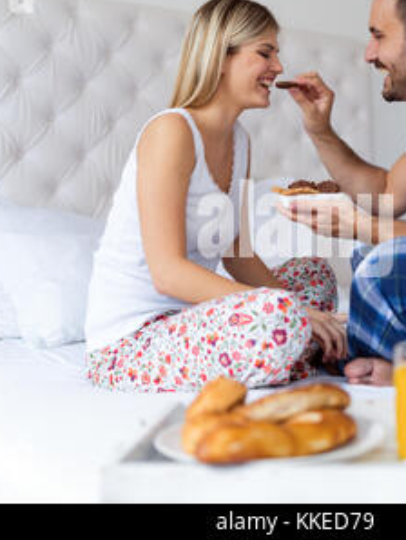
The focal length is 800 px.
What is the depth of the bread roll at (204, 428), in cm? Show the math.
Edges: (181, 447), (236, 413)
True size: about 5.8 cm
Size in the image = sqrt((236 - 181)^2 + (447 - 413)^2) = 65 px
Distance = focal length * true size / size in the image = 800 * 5.8 / 65 = 71.4 cm
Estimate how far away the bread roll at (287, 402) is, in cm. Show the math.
Edges: (237, 413), (348, 393)
True size: about 10.7 cm
Size in the image = sqrt((348 - 237)^2 + (413 - 393)^2) = 113 px
Distance = focal length * true size / size in the image = 800 * 10.7 / 113 = 75.8 cm
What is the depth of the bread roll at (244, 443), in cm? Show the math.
Edges: (193, 455), (295, 443)
True size: about 9.0 cm
Size in the image = sqrt((295 - 193)^2 + (455 - 443)^2) = 103 px
Distance = focal length * true size / size in the image = 800 * 9.0 / 103 = 69.9 cm
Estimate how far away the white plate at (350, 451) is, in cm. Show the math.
Edges: (153, 446), (384, 440)
True size: about 21.5 cm
Size in the image = sqrt((384 - 153)^2 + (446 - 440)^2) = 231 px
Distance = focal length * true size / size in the image = 800 * 21.5 / 231 = 74.5 cm
